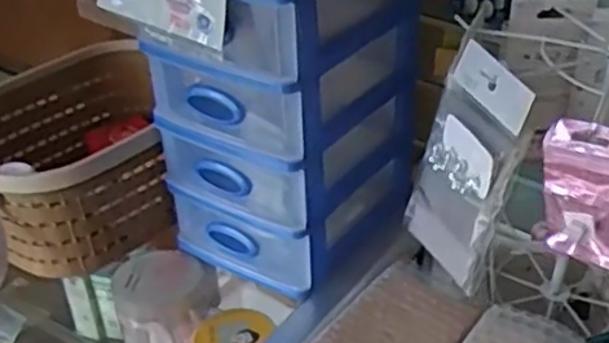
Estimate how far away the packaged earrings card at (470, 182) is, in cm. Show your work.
Opposite edges: (471, 38), (468, 294)
True span ≈ 17.5 cm
Span in pixels = √((471 − 468)² + (294 − 38)²) = 256 px
Focal length ≈ 750 px
Distance from the camera = focal length × true span / span in pixels = 750 × 17.5 / 256 = 51.3 cm
